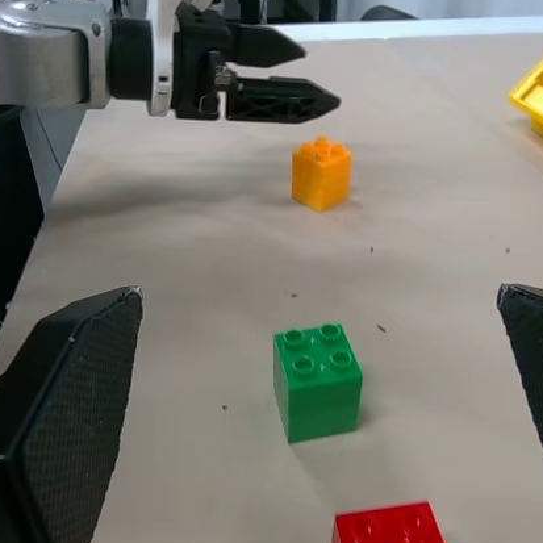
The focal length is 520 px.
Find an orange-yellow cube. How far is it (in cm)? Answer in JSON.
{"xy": [320, 174], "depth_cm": 34.9}
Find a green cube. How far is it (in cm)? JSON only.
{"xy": [316, 380], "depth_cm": 20.2}
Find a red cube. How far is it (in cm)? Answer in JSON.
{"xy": [391, 537], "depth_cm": 15.4}
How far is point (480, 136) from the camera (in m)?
0.469
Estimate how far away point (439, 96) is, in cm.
55.0
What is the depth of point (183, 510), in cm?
19.3
